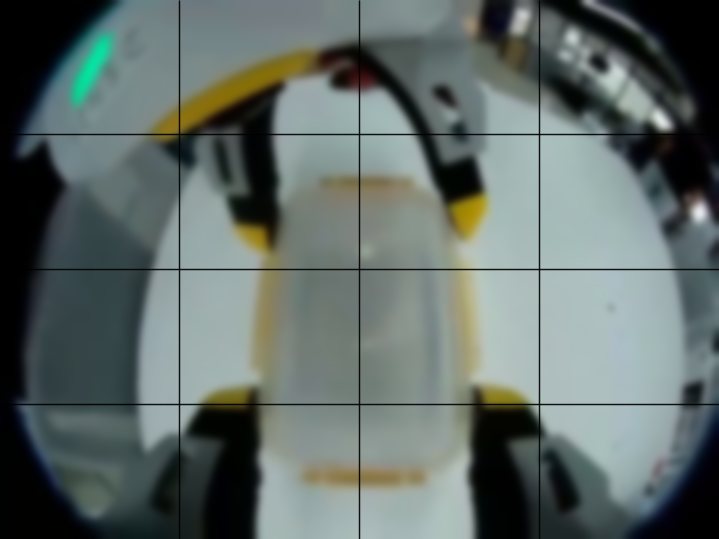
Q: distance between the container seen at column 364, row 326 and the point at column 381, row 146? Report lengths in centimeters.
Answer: 22.8
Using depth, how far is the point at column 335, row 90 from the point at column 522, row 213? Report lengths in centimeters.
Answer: 36.3
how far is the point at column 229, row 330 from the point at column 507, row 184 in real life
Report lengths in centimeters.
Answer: 34.9
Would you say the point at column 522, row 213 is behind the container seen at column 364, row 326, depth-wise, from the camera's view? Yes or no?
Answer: Yes
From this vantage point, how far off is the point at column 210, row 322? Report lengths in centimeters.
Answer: 18.6
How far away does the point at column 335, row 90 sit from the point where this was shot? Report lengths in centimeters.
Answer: 32.5
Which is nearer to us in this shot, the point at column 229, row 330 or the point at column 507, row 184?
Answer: point at column 229, row 330
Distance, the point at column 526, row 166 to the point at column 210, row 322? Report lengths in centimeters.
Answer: 44.1
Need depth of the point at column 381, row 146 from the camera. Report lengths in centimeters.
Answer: 26.1
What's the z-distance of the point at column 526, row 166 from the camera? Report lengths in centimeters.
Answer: 26.2
